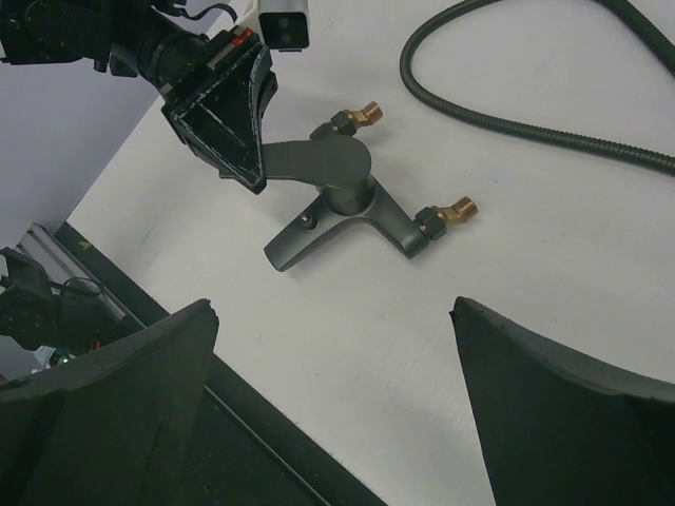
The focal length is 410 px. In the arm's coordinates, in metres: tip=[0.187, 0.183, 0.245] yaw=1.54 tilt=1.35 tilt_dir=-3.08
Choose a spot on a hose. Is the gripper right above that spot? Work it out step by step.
Hose: at (648, 158)
Spot straight below the gripper: (449, 389)
Offset right in the image ≈ 0.186 m
Offset up in the image ≈ 0.173 m
Image right, in the arm's axes = (cos(yaw), sin(yaw)) = (cos(1.54), sin(1.54)) = (0.031, 1.000)
Image up, in the arm's axes = (-sin(yaw), cos(yaw)) = (-1.000, 0.031)
Move = offset right × image right + offset up × image up = 0.186 × (0.031, 1.000) + 0.173 × (-1.000, 0.031) = (-0.167, 0.191) m
Target = tip + move = (0.187, 0.183) + (-0.167, 0.191) = (0.020, 0.374) m
Distance to move = √((-0.167)² + 0.191²) = 0.254 m
Lined up (within 0.02 m)? 0.254 ≥ 0.02, so no
